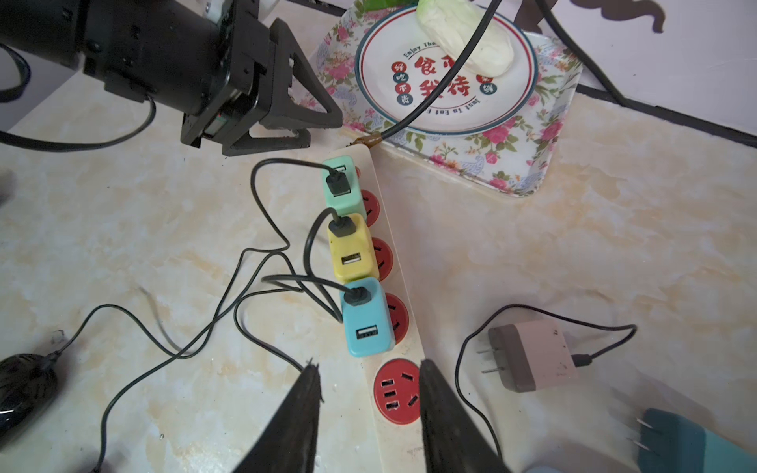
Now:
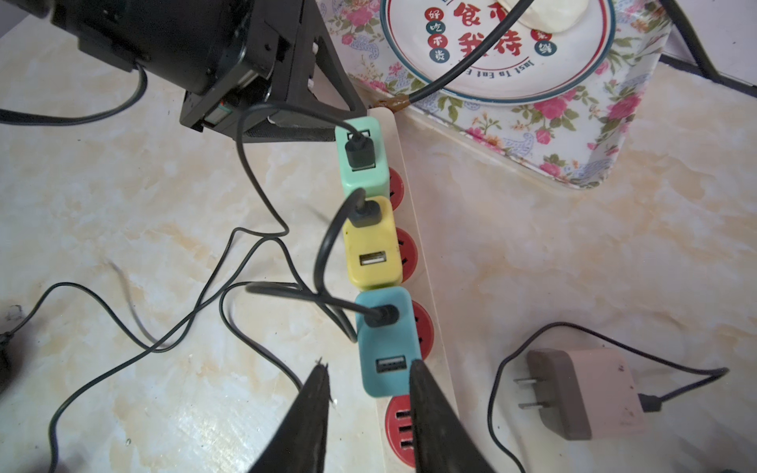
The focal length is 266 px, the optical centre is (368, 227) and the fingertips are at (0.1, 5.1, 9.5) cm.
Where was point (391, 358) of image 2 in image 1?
[367, 328]
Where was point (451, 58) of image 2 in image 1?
[414, 101]
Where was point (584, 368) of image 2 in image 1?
[526, 335]
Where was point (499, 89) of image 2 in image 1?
[454, 123]
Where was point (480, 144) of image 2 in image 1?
[440, 168]
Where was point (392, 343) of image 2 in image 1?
[367, 317]
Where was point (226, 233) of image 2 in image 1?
[237, 254]
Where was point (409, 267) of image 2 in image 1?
[386, 268]
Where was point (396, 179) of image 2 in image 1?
[373, 200]
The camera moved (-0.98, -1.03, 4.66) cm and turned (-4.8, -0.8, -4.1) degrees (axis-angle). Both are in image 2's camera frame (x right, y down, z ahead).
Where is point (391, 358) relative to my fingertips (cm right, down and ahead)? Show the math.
Match in image 1: (367, 328)
Lens distortion: small
Corrected for the turn = (367, 328) rotated by (4.8, 0.8, 4.1) degrees = (364, 303)
Disparity in y = 303 - 358 = -55 px
Pixels from centre = 303 - 227 = 76 px
Depth = (focal length * move down - pixels from centre * move ahead) / disparity = (266 * (-1.03) - 76 * 4.66) / (-55) = (-273.98 - 354.16) / (-55) = -628.14 / (-55) = 11.4 cm
Right of the camera: about 1.0 cm
Down from the camera: about 5.2 cm
From the fingertips = (right, down, depth) - fingertips = (1.0, 5.2, 11.4) - (0.1, 5.1, 9.5) = (0.9, 0.1, 1.9) cm
Between the fingers? no
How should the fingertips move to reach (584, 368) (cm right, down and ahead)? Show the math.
Match in image 1: (526, 335)
Lens distortion: small
Corrected for the turn = (526, 335) rotated by (4.8, 0.8, 4.1) degrees = (519, 321)
Disparity in x = 519 - 584 = -65 px
Pixels from centre = 519 - 368 = 151 px
Depth = (focal length * move right - pixels from centre * move ahead) / disparity = (266 * (-0.98) - 151 * 4.66) / (-65) = (-260.68 - 703.66) / (-65) = -964.34 / (-65) = 14.8 cm
Right of the camera: about 12.0 cm
Down from the camera: about 7.3 cm
From the fingertips = (right, down, depth) - fingertips = (12.0, 7.3, 14.8) - (0.1, 5.1, 9.5) = (11.9, 2.2, 5.3) cm
Between the fingers? no
